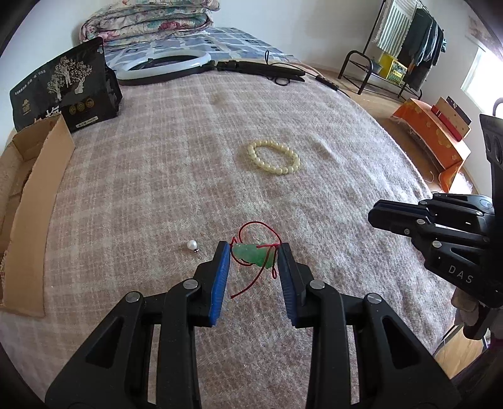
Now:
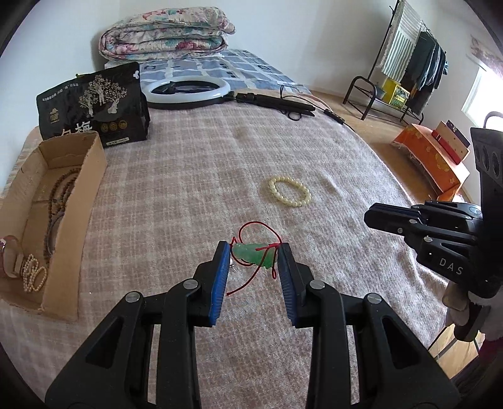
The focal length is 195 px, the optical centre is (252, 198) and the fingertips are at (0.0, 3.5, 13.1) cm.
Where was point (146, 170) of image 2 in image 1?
[111, 146]
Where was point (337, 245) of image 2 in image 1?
[335, 221]
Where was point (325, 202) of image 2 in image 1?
[319, 169]
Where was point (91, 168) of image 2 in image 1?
[54, 151]
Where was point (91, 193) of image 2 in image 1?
[55, 178]
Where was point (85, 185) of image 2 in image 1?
[46, 170]
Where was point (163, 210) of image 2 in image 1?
[122, 188]
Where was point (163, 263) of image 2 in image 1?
[118, 249]
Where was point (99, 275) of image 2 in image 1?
[59, 266]
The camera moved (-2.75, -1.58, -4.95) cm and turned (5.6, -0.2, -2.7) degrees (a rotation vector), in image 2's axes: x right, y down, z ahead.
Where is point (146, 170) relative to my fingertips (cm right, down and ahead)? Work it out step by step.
Same point in image 1: (111, 146)
Lens distortion: too large to triangulate
Depth ≈ 26.4 cm
Right of the camera ≈ -16.1 cm
Down from the camera ≈ -4.4 cm
Offset = (right, down, depth) - fingertips = (-16.1, -4.4, 26.4) - (0.0, 3.5, 13.1) = (-16.1, -7.9, 13.3) cm
Would closing now pinch that exact spot? no
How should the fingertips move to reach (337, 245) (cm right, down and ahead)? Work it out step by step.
Same point in image 1: (335, 221)
Lens distortion: small
Without the rotation = (335, 221) rotated by (-5.6, 0.2, 2.7) degrees = (336, 245)
Disparity in x = 336 - 337 = -1 px, too small to triangulate
Depth ≈ 24.3 cm
Right of the camera ≈ 11.7 cm
Down from the camera ≈ 6.4 cm
Offset = (right, down, depth) - fingertips = (11.7, 6.4, 24.3) - (0.0, 3.5, 13.1) = (11.7, 2.9, 11.2) cm
Would closing now pinch that exact spot? no
